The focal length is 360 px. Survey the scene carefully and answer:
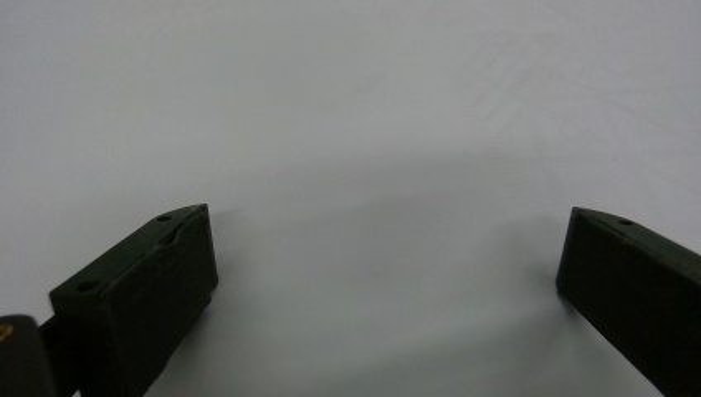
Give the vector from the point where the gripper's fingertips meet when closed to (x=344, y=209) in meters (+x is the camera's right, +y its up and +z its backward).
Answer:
(-0.012, 0.004, -0.003)

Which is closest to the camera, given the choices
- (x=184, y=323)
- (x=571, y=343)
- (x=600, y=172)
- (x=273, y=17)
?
(x=184, y=323)

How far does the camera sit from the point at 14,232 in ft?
0.38

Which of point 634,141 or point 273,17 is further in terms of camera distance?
point 273,17

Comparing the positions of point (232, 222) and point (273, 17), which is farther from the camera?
point (273, 17)

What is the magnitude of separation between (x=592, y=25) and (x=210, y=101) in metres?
0.16

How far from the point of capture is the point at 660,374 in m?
0.07

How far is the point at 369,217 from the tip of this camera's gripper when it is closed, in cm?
0.4

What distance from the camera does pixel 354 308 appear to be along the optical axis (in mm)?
104

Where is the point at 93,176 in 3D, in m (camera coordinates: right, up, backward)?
(-0.089, 0.008, -0.123)

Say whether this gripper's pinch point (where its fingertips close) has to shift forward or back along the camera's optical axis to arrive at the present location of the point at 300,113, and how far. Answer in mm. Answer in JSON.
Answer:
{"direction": "forward", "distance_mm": 19}

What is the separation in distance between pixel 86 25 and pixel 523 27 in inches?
7.36

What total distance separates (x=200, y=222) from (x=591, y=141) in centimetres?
13.1

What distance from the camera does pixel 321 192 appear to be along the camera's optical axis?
119mm

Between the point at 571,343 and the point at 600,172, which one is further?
the point at 600,172

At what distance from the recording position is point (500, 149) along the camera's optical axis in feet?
0.41

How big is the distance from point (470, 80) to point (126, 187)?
0.13 meters

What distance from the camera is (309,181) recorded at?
0.12 meters

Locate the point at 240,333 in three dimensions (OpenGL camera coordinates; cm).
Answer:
(-3.1, -3.8, -10.1)

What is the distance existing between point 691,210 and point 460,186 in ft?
0.24

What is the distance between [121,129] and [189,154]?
0.096 ft

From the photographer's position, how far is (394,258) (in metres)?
0.11

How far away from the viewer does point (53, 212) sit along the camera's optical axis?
0.384ft

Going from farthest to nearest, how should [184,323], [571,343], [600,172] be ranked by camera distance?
1. [600,172]
2. [571,343]
3. [184,323]

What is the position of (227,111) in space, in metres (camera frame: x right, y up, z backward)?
(-0.046, 0.033, -0.134)

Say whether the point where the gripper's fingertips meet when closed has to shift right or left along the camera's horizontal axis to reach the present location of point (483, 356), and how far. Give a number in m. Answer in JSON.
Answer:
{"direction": "right", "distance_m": 0.027}

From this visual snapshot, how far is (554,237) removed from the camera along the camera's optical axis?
11.3cm
